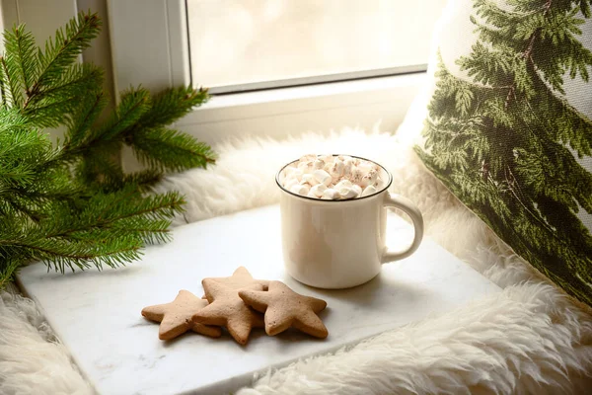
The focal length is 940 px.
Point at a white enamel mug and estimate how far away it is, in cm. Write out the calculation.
Location: (340, 235)
Edge pixels: (283, 245), (421, 223)
Size in the image = √((421 − 283)² + (245 − 223)²) = 140 px
Real size ≈ 11.1 cm
Depth = focal length × real size ÷ size in the image = 940 × 11.1 ÷ 140 = 74.5 cm
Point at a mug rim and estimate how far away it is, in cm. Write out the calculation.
Location: (341, 199)
Edge pixels: (275, 183), (392, 182)
Size in the image = √((392 − 275)² + (183 − 182)²) = 117 px
Real size ≈ 9.3 cm
Depth = focal length × real size ÷ size in the image = 940 × 9.3 ÷ 117 = 74.7 cm
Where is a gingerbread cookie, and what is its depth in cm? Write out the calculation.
Location: (286, 309)
Edge pixels: (239, 291), (328, 332)
Size in the image = √((328 − 239)² + (332 − 291)²) = 98 px
Real size ≈ 7.3 cm
Depth = focal length × real size ÷ size in the image = 940 × 7.3 ÷ 98 = 70.0 cm
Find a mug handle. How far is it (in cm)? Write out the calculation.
Location: (416, 226)
Edge pixels: (403, 258), (405, 197)
Size in the image = √((405 − 403)² + (258 − 197)²) = 61 px
Real size ≈ 4.8 cm
Depth = focal length × real size ÷ size in the image = 940 × 4.8 ÷ 61 = 74.0 cm
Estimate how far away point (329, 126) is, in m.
1.006
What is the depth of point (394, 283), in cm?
77.2
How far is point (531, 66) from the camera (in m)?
0.750
